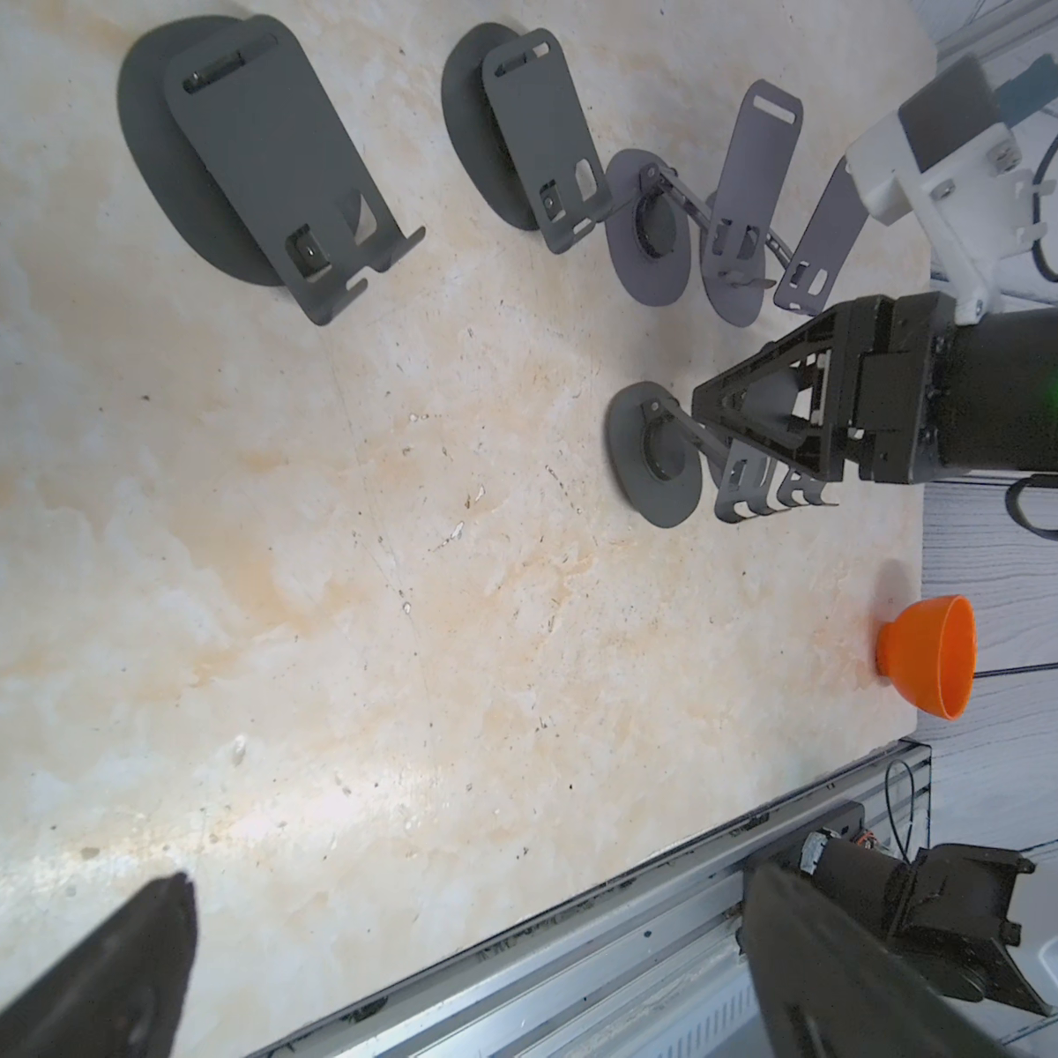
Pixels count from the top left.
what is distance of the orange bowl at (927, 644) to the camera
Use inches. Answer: 21.3 inches.
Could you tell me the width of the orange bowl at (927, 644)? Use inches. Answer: 3.7 inches.
